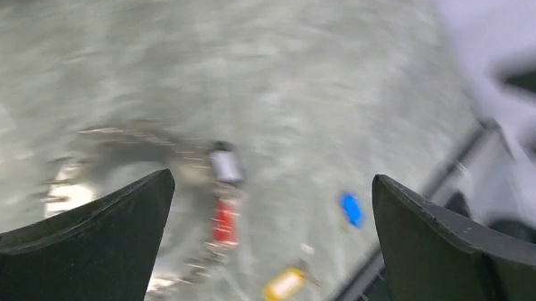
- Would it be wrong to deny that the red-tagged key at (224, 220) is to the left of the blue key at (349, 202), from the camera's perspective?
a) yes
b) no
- a) yes
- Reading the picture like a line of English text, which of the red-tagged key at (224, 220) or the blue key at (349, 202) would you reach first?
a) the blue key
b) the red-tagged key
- b) the red-tagged key
